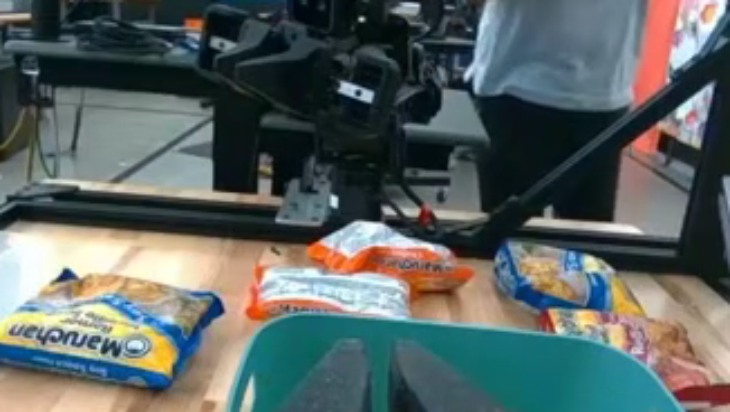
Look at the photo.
The depth offset of the spot at pixel [130, 202] relative to the spot at pixel [357, 397] is 72.1 cm.
The spot at pixel [95, 399] is at a depth of 43.5 cm.
Looking through the camera, the spot at pixel [590, 296] is about 60.9 cm away.
From the lens, the spot at pixel [395, 39] is about 65.3 cm away.
The spot at pixel [45, 303] is at a depth of 49.8 cm.
The range from the camera to the spot at pixel [719, 285] is 75.0 cm.
Taking depth into account, the spot at pixel [130, 202] and the spot at pixel [719, 285] are 62.8 cm apart.
